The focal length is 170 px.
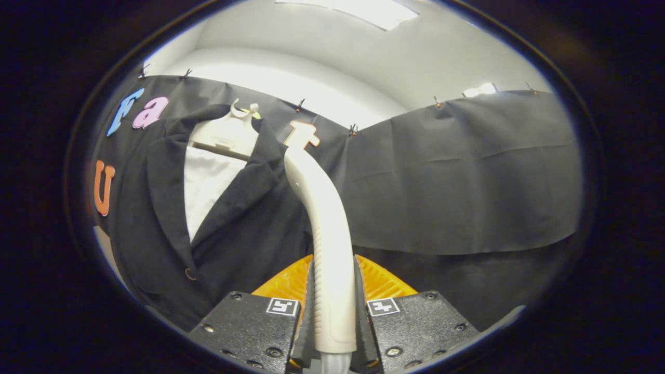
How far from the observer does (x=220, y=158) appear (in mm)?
214

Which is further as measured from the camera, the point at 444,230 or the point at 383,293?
the point at 444,230

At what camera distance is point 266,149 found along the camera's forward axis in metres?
0.264

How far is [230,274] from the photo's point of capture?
0.182 metres

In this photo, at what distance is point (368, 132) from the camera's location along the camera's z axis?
2.823 ft

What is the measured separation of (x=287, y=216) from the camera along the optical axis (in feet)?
0.914

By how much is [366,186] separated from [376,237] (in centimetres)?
26.8

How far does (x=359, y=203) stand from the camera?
77.3 cm

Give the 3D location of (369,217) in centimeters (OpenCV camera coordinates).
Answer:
(13.8, 14.5, 69.9)

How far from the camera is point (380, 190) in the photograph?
0.693m

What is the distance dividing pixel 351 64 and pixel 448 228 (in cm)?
184.3

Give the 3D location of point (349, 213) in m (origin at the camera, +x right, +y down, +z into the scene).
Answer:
(0.061, 0.142, 0.808)

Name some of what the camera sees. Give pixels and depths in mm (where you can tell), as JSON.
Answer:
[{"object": "white hanger", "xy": [228, 136]}, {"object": "dark jacket", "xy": [234, 228], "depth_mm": 211}, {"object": "white garment steamer", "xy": [324, 223]}, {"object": "white shirt", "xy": [205, 189], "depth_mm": 189}]

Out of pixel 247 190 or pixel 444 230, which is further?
pixel 444 230

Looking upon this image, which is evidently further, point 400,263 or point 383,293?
point 400,263

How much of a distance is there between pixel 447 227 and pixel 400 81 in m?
1.817

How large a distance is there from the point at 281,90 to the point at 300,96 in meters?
0.145

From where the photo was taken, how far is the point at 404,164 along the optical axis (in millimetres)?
621
